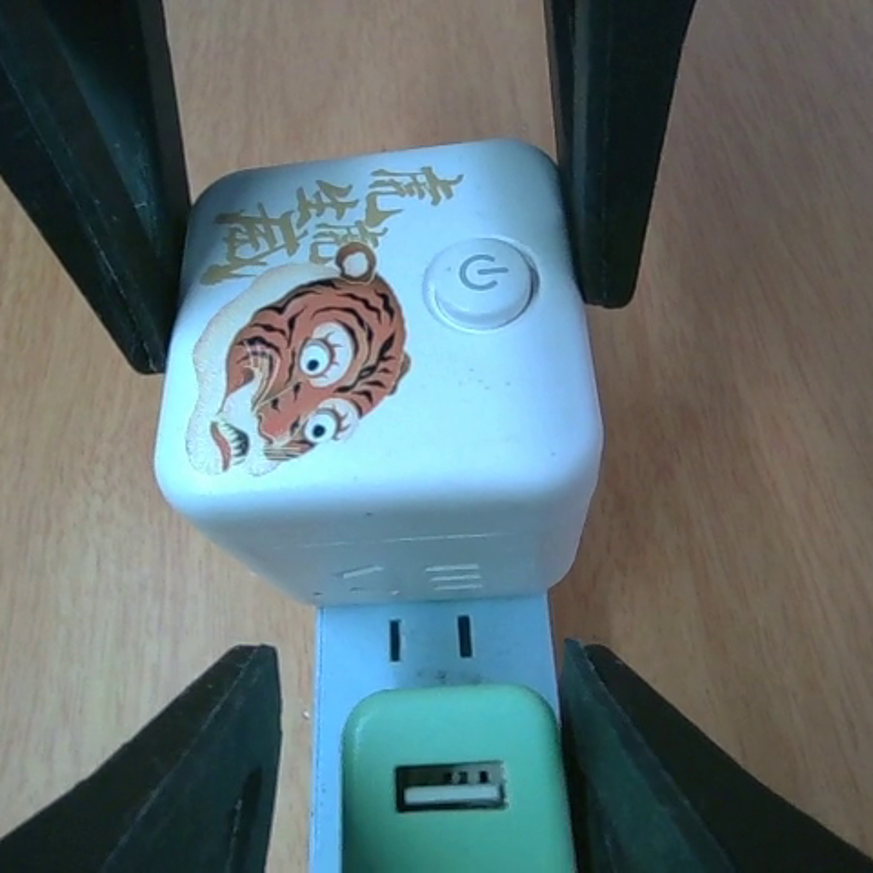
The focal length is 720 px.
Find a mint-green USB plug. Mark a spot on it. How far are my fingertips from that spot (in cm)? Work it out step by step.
Where the fingertips would meet: pixel (417, 684), depth ~ 9.5 cm
Mint-green USB plug: pixel (451, 772), depth ~ 8.0 cm
Ahead = object depth - fingertip depth = 8.0 - 9.5 = -1.5 cm
Right of the fingertips ~ 0.4 cm
Down from the fingertips ~ 0.4 cm
Straight-line distance = sqrt(ahead**2 + right**2 + down**2) = sqrt((-1.5)**2 + 0.4**2 + 0.4**2) = 1.6 cm
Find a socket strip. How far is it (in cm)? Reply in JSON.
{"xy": [379, 646], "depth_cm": 13.0}
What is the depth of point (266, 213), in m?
0.103
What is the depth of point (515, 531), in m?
0.094
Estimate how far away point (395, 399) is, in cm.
8.7
